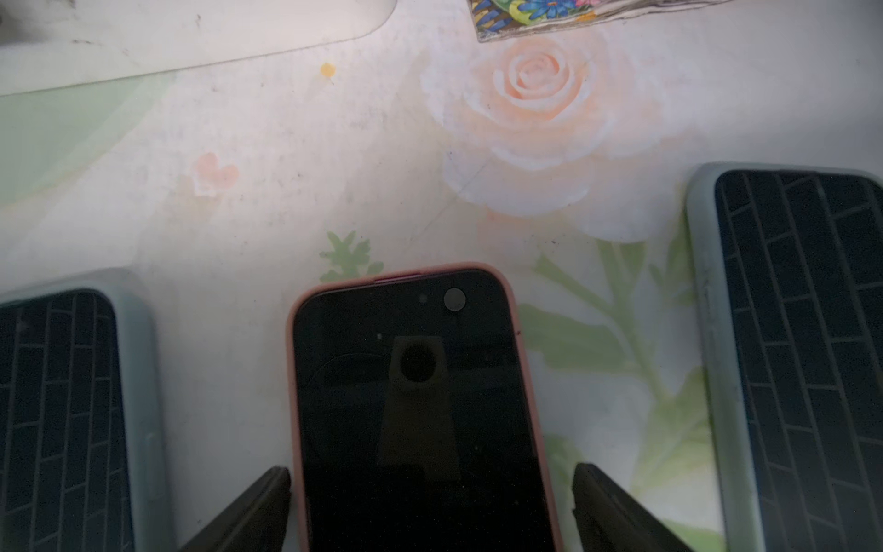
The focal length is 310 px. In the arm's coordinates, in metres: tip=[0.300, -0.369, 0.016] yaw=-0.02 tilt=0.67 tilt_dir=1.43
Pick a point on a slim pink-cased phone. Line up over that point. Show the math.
Slim pink-cased phone: at (556, 533)
Where the gripper would land: (431, 471)
Gap right in the picture ≈ 0.035 m
Gap up in the picture ≈ -0.014 m
Picture right, in the arm's axes = (cos(yaw), sin(yaw)) = (cos(-0.02), sin(-0.02)) = (1.000, -0.020)
Picture up, in the arm's axes = (-sin(yaw), cos(yaw)) = (0.020, 1.000)
Move = gap right * picture right + gap up * picture up = 0.035 * (1.000, -0.020) + (-0.014) * (0.020, 1.000) = (0.035, -0.015) m
Target = tip + move = (0.300, -0.369) + (0.035, -0.015) = (0.335, -0.384) m
Length of the move = sqrt(0.035^2 + (-0.015)^2) = 0.038 m
Lined up before the move (within 0.02 m)? 0.038 >= 0.02, so no
